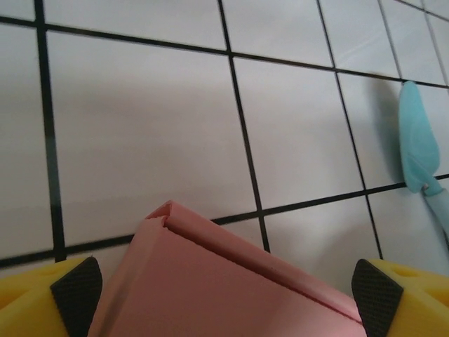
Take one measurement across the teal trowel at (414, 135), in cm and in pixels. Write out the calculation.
True size ≈ 11.3 cm
Edges: (403, 85), (432, 210)
Size in pixels = √((432 − 403)² + (210 − 85)²) = 128 px
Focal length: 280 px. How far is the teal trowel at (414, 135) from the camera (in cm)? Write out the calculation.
Depth = focal length × true size ÷ size in pixels = 280 × 11.3 ÷ 128 = 24.7 cm
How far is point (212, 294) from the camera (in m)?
0.089
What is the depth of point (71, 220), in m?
0.114
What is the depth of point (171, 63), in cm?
15.2
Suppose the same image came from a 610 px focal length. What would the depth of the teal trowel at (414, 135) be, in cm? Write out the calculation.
Depth = focal length × true size ÷ size in pixels = 610 × 11.3 ÷ 128 = 53.9 cm
